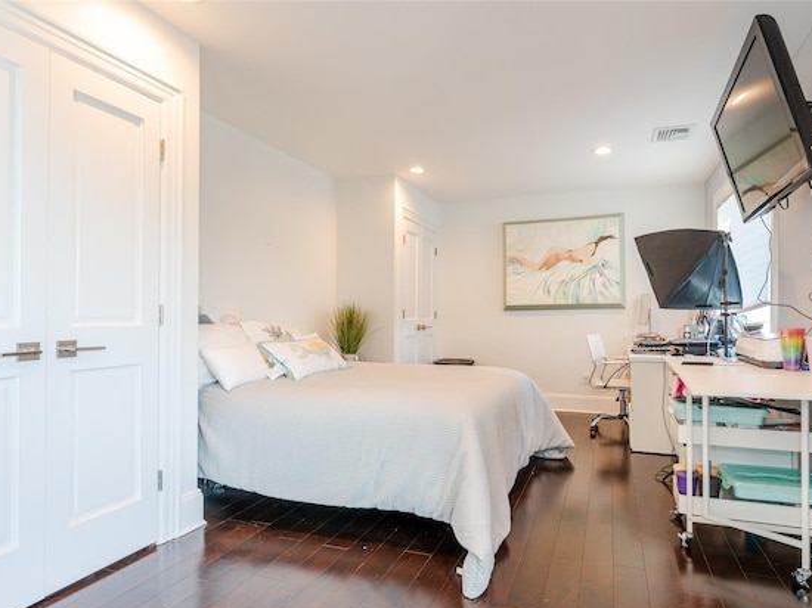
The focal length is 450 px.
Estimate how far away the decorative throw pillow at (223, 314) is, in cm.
319.7
